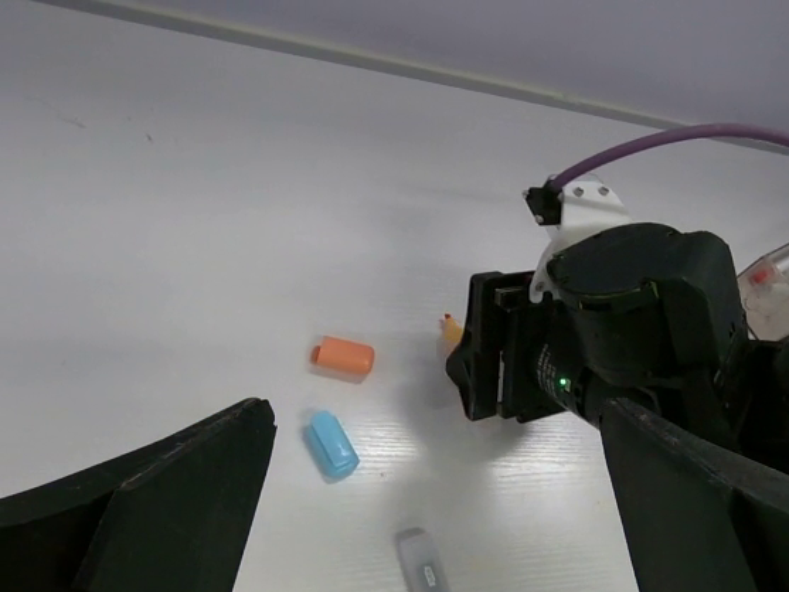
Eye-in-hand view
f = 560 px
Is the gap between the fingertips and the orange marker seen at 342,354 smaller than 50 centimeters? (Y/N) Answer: Y
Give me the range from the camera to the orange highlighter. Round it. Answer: 36 centimeters
